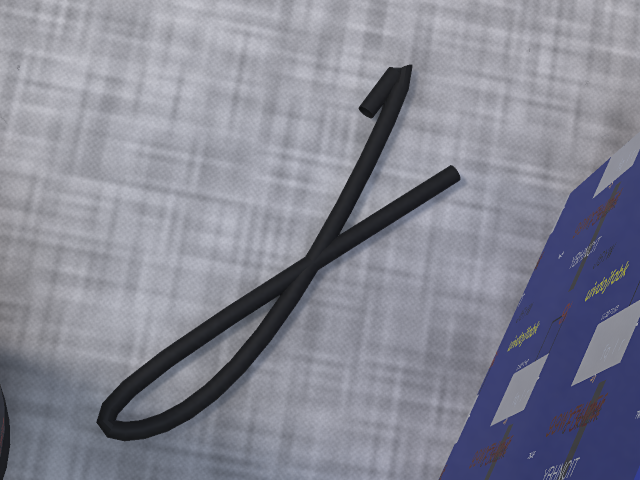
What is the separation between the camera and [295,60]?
1.820 ft

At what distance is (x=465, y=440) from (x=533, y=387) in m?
0.069

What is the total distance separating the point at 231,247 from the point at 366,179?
0.053 meters

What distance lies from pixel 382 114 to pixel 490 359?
0.094 metres

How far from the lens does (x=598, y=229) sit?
18.56 inches

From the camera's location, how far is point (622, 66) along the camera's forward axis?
0.573m

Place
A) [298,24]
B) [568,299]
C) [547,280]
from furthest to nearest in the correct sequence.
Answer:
[298,24], [547,280], [568,299]

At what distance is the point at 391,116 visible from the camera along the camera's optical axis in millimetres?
548

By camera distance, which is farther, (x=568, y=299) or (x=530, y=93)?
(x=530, y=93)

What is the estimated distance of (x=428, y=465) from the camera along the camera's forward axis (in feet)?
1.728

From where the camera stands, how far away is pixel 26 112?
1.757 ft

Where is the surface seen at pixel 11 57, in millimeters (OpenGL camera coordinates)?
(-107, 63, -539)

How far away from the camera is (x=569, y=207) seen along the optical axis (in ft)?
1.774

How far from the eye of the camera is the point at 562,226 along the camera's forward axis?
0.535 meters

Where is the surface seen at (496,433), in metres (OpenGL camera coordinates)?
(0.053, -0.058, -0.468)

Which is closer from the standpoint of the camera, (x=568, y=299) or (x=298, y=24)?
(x=568, y=299)

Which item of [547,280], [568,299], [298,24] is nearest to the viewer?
[568,299]

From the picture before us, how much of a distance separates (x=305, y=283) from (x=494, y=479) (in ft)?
0.388

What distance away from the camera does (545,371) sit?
0.444m

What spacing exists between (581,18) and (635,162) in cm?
12.3

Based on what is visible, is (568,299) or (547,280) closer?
(568,299)

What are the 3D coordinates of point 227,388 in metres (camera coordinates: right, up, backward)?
(-0.031, -0.049, -0.518)

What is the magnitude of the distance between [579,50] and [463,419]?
0.144m
